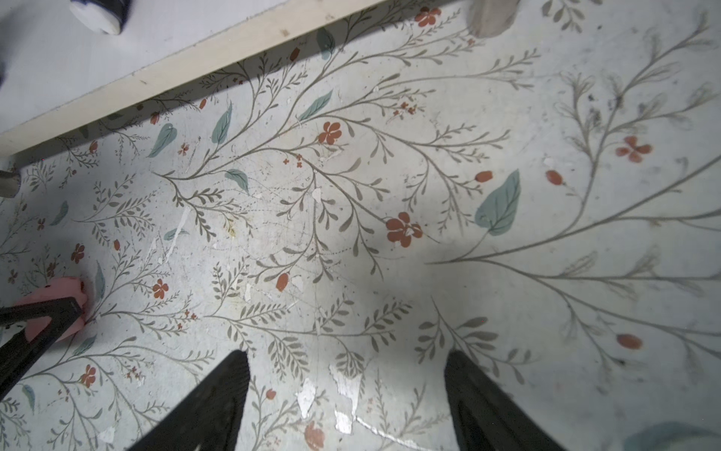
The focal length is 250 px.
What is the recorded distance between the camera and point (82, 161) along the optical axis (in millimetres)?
239

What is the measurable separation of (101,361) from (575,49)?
35.9 cm

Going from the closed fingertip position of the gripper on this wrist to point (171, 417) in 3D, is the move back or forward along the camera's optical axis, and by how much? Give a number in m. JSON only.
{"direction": "back", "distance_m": 0.030}

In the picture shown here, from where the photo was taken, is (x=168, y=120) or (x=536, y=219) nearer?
(x=536, y=219)

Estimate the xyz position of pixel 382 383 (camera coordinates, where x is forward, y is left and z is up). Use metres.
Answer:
(0.131, -0.018, -0.080)

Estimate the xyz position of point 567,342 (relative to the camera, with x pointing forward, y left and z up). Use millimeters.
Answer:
(112, -97, -51)

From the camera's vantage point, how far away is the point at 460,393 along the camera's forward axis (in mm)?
83

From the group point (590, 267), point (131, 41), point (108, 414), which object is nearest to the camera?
point (590, 267)

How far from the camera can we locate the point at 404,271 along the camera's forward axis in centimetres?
13.7

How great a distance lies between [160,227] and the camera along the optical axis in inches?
7.72

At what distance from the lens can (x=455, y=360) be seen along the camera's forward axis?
0.087 m

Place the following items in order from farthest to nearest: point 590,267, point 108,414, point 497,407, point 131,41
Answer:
point 108,414, point 131,41, point 590,267, point 497,407

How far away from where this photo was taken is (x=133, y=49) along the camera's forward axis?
13.3 cm

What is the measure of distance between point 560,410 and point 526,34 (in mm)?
174

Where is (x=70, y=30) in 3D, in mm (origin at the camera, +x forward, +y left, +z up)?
(157, 172, 110)

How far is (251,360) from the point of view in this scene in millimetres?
155

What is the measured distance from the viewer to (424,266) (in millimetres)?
135

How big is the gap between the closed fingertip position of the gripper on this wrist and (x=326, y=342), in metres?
0.053

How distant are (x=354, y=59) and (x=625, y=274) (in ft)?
0.584

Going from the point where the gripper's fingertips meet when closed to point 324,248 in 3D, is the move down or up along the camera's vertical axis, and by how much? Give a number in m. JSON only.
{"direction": "up", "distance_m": 0.034}

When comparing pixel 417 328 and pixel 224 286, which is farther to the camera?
pixel 224 286

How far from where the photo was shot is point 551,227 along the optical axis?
120 mm

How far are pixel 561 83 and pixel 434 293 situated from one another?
12.0cm

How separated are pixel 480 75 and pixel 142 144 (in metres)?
0.262

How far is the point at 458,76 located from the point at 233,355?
0.170 metres

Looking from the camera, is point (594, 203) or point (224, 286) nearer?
point (594, 203)

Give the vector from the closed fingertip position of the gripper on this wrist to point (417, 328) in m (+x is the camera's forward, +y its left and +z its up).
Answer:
(0.036, -0.037, -0.002)
